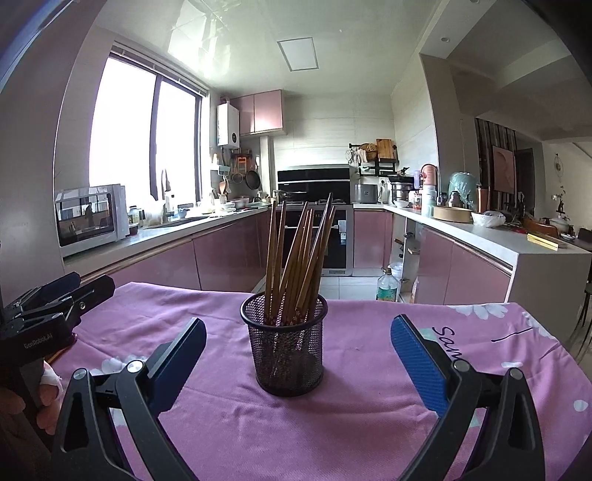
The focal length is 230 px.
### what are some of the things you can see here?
there's a black mesh holder with chopsticks, a flowered tablecloth, a microwave, kitchen cabinets and two grippers.

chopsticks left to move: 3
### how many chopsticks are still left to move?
there are 3 chopsticks left to move.

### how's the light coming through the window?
very bright, blown out to white

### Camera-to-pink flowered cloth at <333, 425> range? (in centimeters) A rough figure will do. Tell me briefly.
I'd estimate 17cm.

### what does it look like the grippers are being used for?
probably handling the chopsticks or their holder

